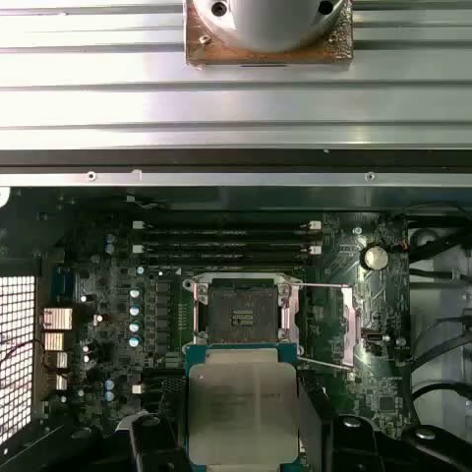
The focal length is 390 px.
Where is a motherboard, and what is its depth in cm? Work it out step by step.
Position in the image: (128, 267)
Opposite edges: (71, 318), (409, 322)
Apparent size = sqrt((409 - 71)**2 + (322 - 318)**2) = 338 px
Physical size ~ 28.2 cm
Depth = focal length * physical size / apparent size = 390 * 28.2 / 338 = 32.5 cm
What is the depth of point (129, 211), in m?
0.342
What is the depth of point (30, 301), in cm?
29.7
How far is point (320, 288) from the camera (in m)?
0.335
